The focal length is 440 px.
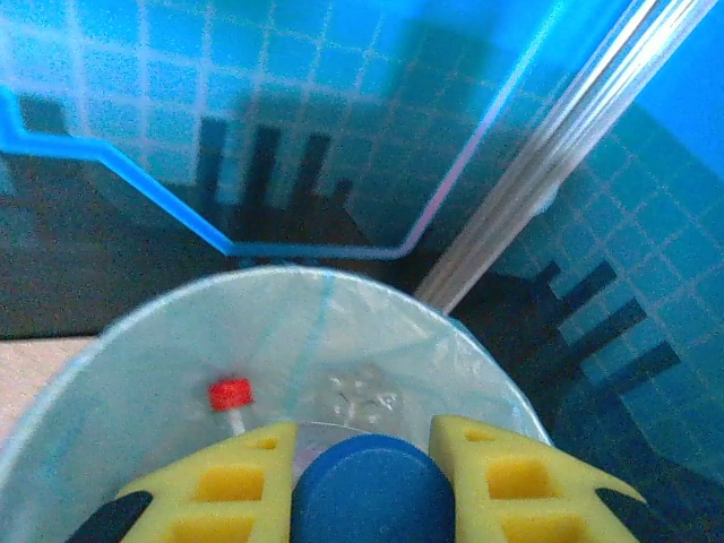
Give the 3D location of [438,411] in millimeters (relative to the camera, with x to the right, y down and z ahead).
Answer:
(51, 92, 302)

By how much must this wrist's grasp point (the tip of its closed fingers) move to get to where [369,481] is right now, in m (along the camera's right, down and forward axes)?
(0.000, -0.001, -0.021)

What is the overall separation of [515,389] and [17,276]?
0.435 metres

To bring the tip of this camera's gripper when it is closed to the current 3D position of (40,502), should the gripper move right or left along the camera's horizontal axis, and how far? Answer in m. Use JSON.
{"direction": "left", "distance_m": 0.133}

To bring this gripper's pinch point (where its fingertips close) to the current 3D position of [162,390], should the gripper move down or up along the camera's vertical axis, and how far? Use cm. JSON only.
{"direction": "down", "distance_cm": 3.4}

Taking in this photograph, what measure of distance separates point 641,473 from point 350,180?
1.202ft

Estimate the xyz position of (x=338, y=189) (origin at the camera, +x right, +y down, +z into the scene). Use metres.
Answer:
(-0.024, -0.084, 0.429)

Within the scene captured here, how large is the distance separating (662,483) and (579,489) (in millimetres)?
397

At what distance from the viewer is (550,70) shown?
0.381 m

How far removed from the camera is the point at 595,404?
417 mm

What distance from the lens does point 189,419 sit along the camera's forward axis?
0.303 metres

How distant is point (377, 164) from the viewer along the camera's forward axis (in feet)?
1.367

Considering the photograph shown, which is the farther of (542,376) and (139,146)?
(542,376)

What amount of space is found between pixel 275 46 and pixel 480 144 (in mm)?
217

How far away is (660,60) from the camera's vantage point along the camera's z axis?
353mm

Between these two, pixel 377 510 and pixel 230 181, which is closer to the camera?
pixel 377 510

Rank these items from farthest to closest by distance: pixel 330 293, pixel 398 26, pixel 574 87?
pixel 574 87 > pixel 398 26 > pixel 330 293

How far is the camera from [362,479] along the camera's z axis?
7.2 cm

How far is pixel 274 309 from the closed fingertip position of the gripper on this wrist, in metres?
0.194

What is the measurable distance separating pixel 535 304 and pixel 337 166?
0.850 ft

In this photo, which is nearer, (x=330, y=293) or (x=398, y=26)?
(x=330, y=293)

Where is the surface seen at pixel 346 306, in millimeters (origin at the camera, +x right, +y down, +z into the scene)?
(-11, 19, 286)

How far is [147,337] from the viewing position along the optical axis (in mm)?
221

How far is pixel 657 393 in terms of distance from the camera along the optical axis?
0.366 meters

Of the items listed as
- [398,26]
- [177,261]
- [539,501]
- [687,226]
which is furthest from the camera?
[177,261]

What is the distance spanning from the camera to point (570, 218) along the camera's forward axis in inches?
17.25

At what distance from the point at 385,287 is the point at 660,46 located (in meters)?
0.297
